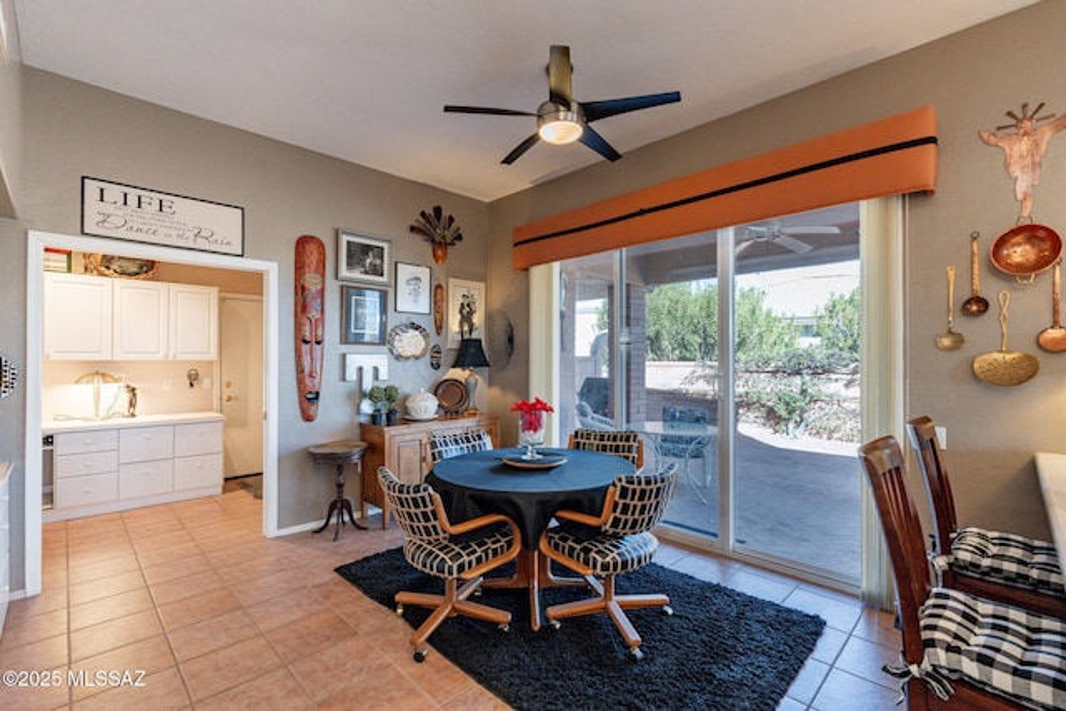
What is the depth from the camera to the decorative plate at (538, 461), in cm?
272.3
